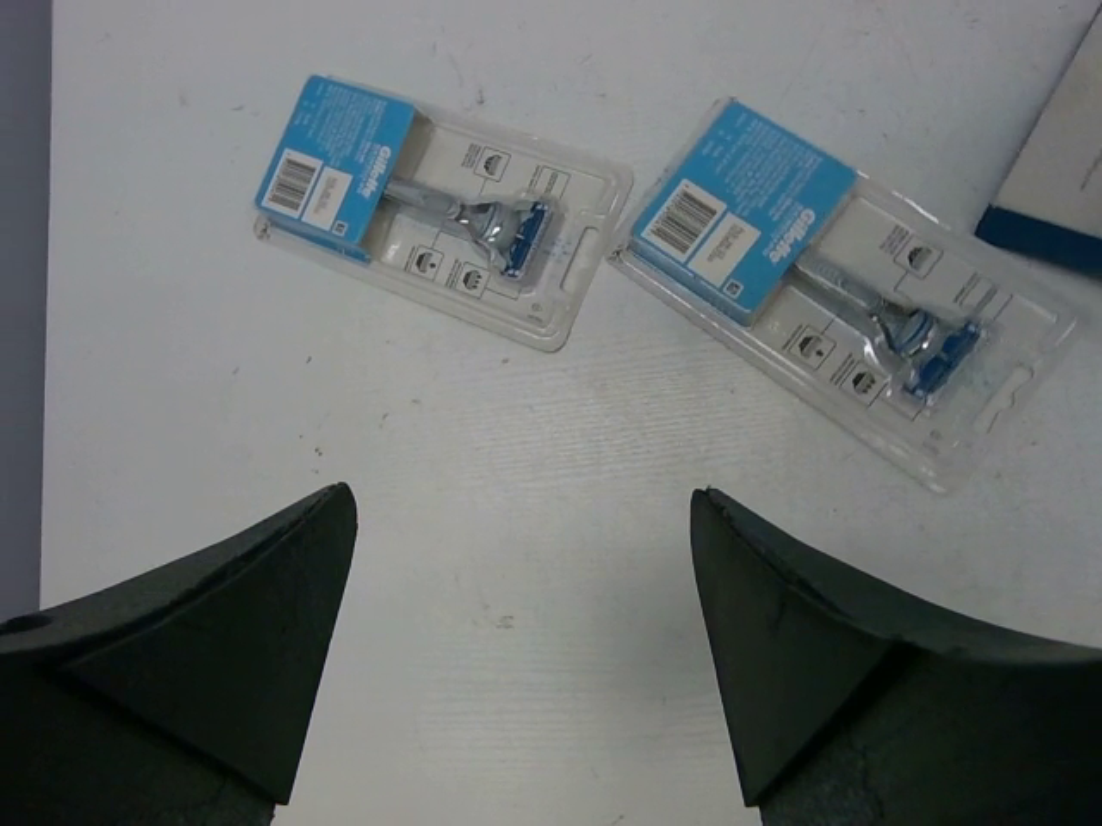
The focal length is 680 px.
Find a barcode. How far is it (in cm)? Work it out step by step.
Position in the image: (297, 172)
Opposite edges: (280, 210), (305, 155)
Apparent span = sqrt((305 - 280)^2 + (210 - 155)^2) = 60 px
Physical span: about 3.2 cm
Depth = focal length * physical span / apparent span = 680 * 3.2 / 60 = 36.3 cm
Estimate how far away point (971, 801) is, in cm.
5.6
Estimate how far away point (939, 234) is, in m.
0.31
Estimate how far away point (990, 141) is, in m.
0.31
